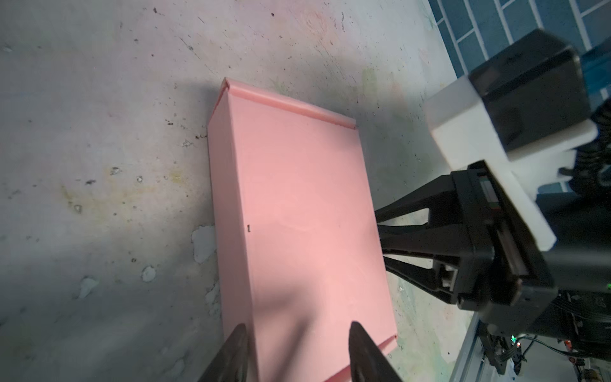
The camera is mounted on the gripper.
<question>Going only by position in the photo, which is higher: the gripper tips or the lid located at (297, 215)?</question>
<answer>the lid located at (297, 215)</answer>
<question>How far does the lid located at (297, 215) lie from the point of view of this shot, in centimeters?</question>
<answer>11.8 cm</answer>
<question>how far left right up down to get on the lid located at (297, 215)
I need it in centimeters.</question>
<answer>0.1 cm right; 3.2 cm up</answer>
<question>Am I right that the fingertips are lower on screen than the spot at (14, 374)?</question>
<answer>no</answer>
